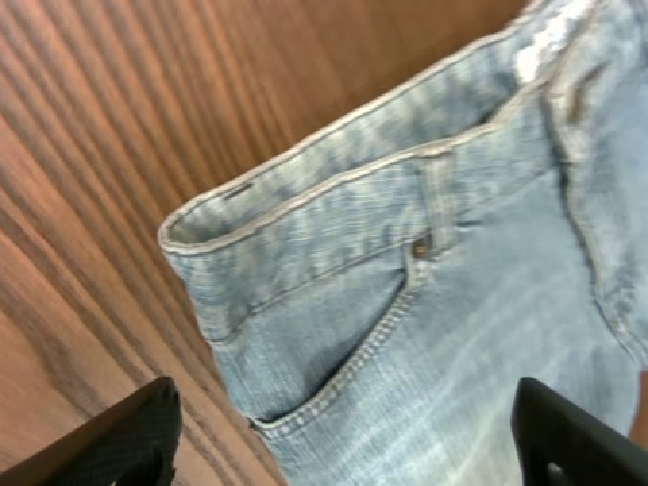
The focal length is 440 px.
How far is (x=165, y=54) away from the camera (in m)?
0.138

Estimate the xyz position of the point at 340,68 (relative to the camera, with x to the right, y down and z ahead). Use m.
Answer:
(0.006, -0.064, 0.160)

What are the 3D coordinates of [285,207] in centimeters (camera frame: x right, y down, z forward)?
(-1.4, -1.3, 16.2)

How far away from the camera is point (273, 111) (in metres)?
0.157

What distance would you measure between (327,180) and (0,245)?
4.27 inches

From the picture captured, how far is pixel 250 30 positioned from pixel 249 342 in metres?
0.113

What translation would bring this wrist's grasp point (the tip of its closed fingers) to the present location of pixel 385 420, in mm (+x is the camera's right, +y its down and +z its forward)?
(27, 58, 131)

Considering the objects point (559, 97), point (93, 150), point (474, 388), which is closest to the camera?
point (93, 150)

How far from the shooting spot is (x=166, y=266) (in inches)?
6.47

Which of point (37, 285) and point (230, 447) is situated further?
point (230, 447)

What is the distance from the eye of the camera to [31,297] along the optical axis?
151 mm

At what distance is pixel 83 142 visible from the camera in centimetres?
13.9

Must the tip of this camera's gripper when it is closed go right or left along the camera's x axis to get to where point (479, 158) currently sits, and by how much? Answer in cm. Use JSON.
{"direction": "right", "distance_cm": 6.4}

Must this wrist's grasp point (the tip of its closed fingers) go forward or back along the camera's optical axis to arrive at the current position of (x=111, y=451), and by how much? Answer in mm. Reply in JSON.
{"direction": "back", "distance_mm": 22}

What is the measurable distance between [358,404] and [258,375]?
0.188 ft

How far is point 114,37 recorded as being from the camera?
13.2cm

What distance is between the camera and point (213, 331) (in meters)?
0.165

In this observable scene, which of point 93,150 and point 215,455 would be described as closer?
point 93,150

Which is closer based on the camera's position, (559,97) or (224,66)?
(224,66)

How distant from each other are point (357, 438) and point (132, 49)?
19.3cm

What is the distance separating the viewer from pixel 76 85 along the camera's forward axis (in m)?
0.133

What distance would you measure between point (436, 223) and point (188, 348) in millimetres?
118

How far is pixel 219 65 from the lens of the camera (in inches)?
5.71

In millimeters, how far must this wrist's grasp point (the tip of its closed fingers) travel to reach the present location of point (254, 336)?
86

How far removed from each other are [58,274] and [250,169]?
0.241 ft

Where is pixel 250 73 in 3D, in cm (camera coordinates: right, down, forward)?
(-2.5, -5.7, 14.9)

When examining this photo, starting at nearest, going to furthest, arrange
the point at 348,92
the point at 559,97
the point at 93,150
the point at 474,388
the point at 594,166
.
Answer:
1. the point at 93,150
2. the point at 348,92
3. the point at 559,97
4. the point at 594,166
5. the point at 474,388
